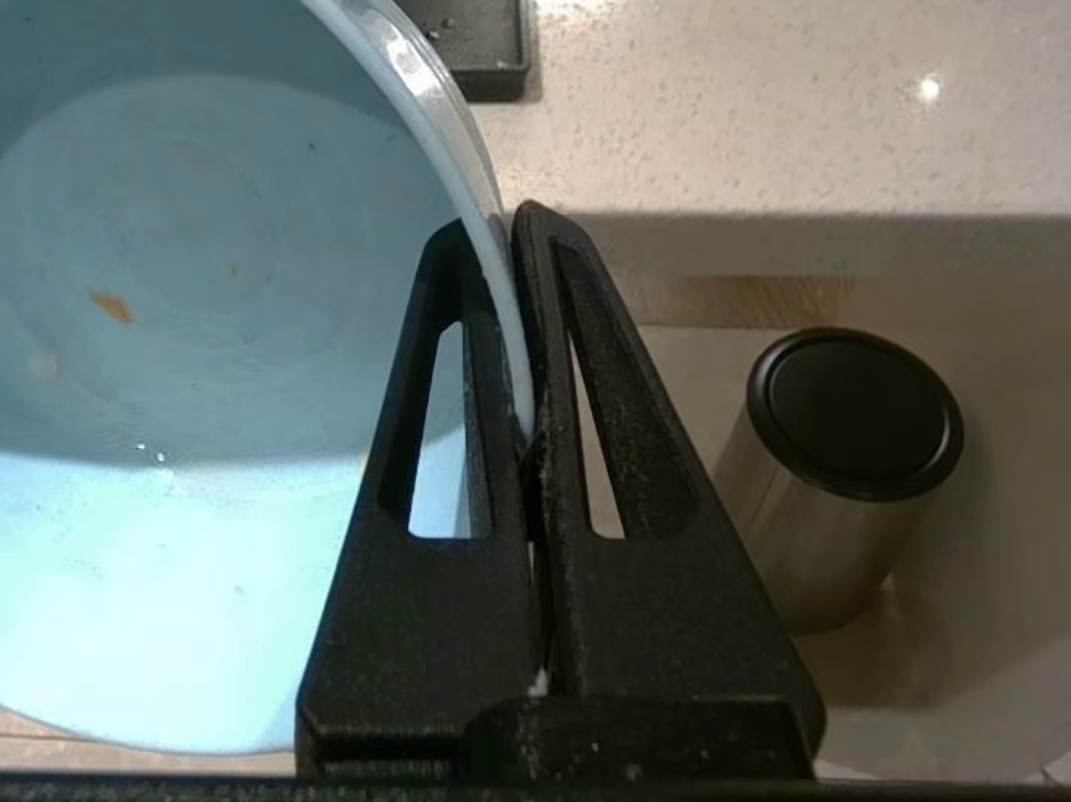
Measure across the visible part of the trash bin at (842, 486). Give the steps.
Physical size ≈ 18.9 cm
Endpoints: (738, 421), (911, 529)
Size in pixels = √((911 - 738)² + (529 - 421)²) = 204 px
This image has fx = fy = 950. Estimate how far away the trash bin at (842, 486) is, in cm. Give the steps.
Distance = focal length × physical size / size in pixels = 950 × 18.9 / 204 = 88.0 cm
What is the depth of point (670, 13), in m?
0.47
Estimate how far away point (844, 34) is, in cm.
45.4
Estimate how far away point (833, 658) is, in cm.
107.4
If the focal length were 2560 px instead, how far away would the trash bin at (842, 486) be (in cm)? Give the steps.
Distance = focal length × physical size / size in pixels = 2560 × 18.9 / 204 = 237.2 cm
